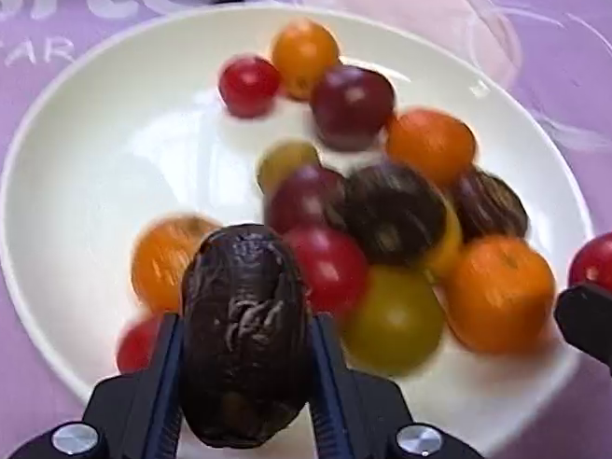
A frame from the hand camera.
> quick depth q: does the dark brown fruit at x=244, y=369 need to go farther from the cam or closer to the cam to get to the white plate at x=131, y=138?
farther
> Would you say the dark brown fruit at x=244, y=369 is wider than 4.7 centimeters? True or false?
false
> Which way across the photo must the white plate at x=131, y=138 be dragged so that it reaches the dark brown fruit at x=244, y=369? Answer right or left.
right
